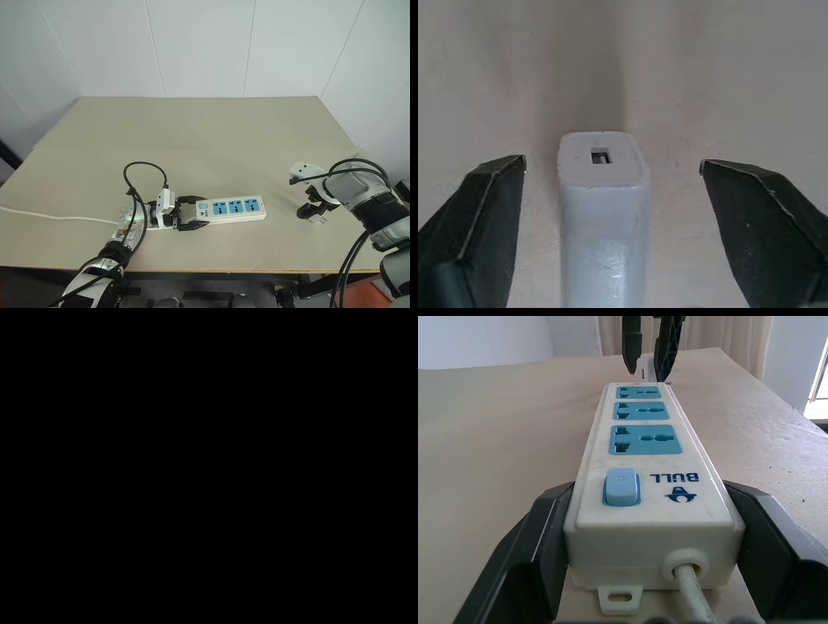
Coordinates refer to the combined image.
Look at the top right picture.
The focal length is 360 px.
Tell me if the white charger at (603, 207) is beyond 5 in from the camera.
no

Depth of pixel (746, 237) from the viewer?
about 0.084 m

